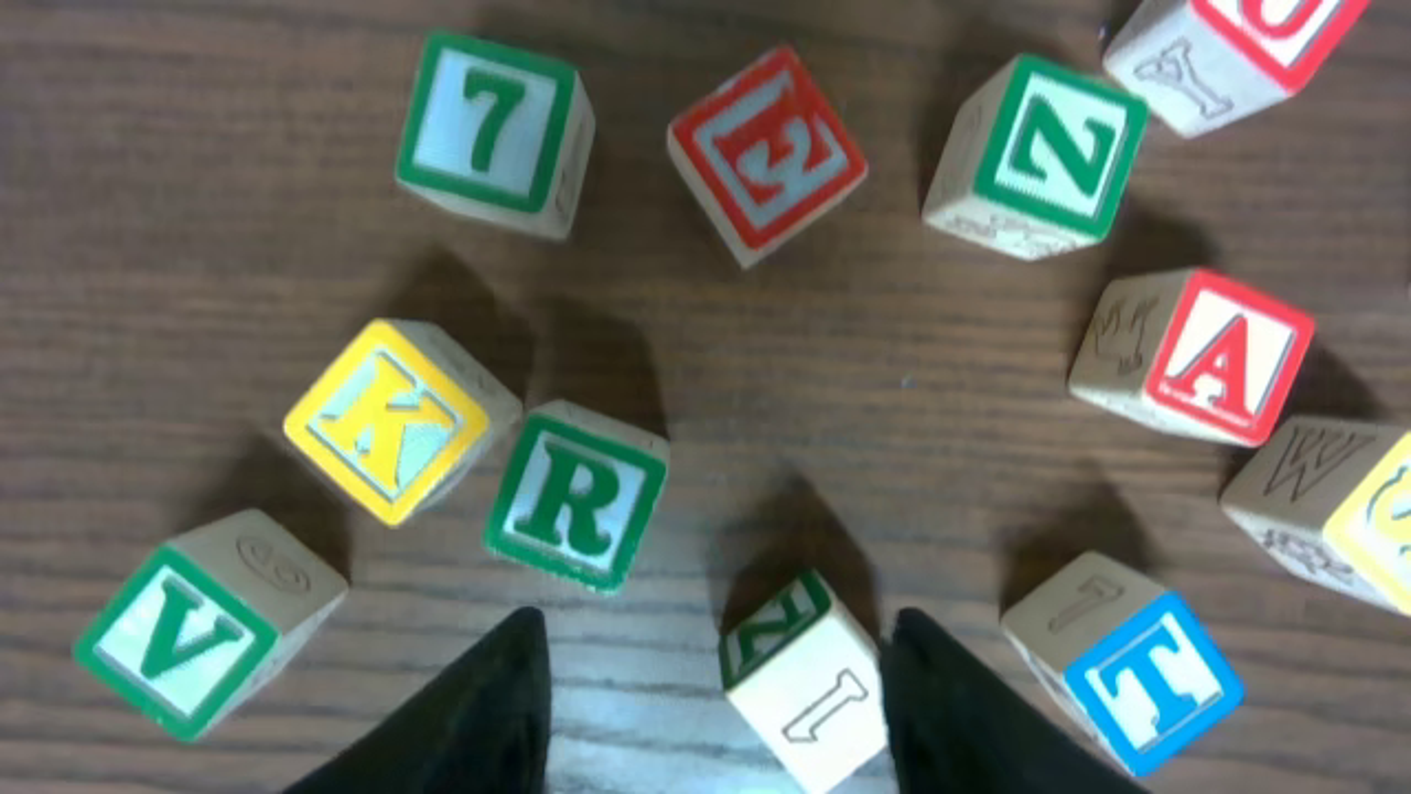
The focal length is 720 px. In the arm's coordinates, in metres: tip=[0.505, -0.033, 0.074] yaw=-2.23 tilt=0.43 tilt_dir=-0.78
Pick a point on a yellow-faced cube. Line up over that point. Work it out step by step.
Yellow-faced cube: at (404, 411)
Going straight down, the gripper lands at: (686, 528)
Offset right in the image ≈ -0.055 m
Offset up in the image ≈ 0.029 m
Image right, in the arm's axes = (cos(yaw), sin(yaw)) = (cos(-2.23), sin(-2.23)) = (-0.612, -0.790)
Image up, in the arm's axes = (-sin(yaw), cos(yaw)) = (0.790, -0.612)
Move = offset right × image right + offset up × image up = -0.055 × (-0.612, -0.790) + 0.029 × (0.790, -0.612) = (0.057, 0.026) m
Target = tip + move = (0.505, -0.033) + (0.057, 0.026) = (0.562, -0.007) m
Distance to move = √(0.057² + 0.026²) = 0.063 m
Already lined up (within 0.02 m)? 0.063 ≥ 0.02, so no
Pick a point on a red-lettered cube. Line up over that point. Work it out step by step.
Red-lettered cube: at (766, 155)
Going straight down, the gripper lands at: (686, 528)
Offset right in the image ≈ 0.014 m
Offset up in the image ≈ 0.080 m
Image right, in the arm's axes = (cos(yaw), sin(yaw)) = (cos(-2.23), sin(-2.23)) = (-0.612, -0.790)
Image up, in the arm's axes = (-sin(yaw), cos(yaw)) = (0.790, -0.612)
Move = offset right × image right + offset up × image up = 0.014 × (-0.612, -0.790) + 0.080 × (0.790, -0.612) = (0.055, -0.060) m
Target = tip + move = (0.505, -0.033) + (0.055, -0.060) = (0.560, -0.093) m
Distance to move = √(0.055² + (-0.060)²) = 0.081 m
Already lined up (within 0.02 m)? 0.081 ≥ 0.02, so no
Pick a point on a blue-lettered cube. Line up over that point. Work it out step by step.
Blue-lettered cube: at (1118, 651)
Going straight down, the gripper lands at: (686, 528)
Offset right in the image ≈ 0.090 m
Offset up in the image ≈ -0.019 m
Image right, in the arm's axes = (cos(yaw), sin(yaw)) = (cos(-2.23), sin(-2.23)) = (-0.612, -0.790)
Image up, in the arm's axes = (-sin(yaw), cos(yaw)) = (0.790, -0.612)
Move = offset right × image right + offset up × image up = 0.090 × (-0.612, -0.790) + (-0.019) × (0.790, -0.612) = (-0.070, -0.059) m
Target = tip + move = (0.505, -0.033) + (-0.070, -0.059) = (0.435, -0.092) m
Distance to move = √((-0.070)² + (-0.059)²) = 0.092 m
Already lined up (within 0.02 m)? 0.092 ≥ 0.02, so no
